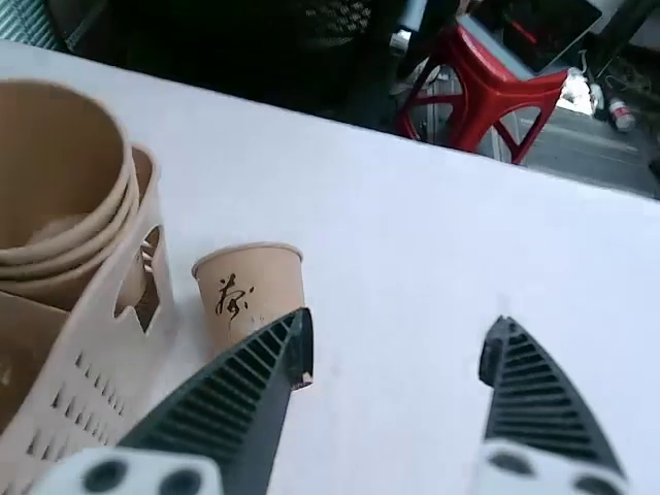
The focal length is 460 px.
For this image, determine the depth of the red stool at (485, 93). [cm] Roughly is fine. The red stool at (485, 93) sits 115 cm from the camera.
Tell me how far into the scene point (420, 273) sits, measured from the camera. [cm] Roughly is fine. The camera is separated from point (420, 273) by 39 cm.
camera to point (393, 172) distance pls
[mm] From the viewpoint of this photo, point (393, 172) is 442 mm away.
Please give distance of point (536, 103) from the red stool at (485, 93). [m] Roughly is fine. Taking depth into account, point (536, 103) and the red stool at (485, 93) are 0.18 m apart.
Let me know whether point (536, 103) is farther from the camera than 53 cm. yes
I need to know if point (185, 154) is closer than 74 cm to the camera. yes
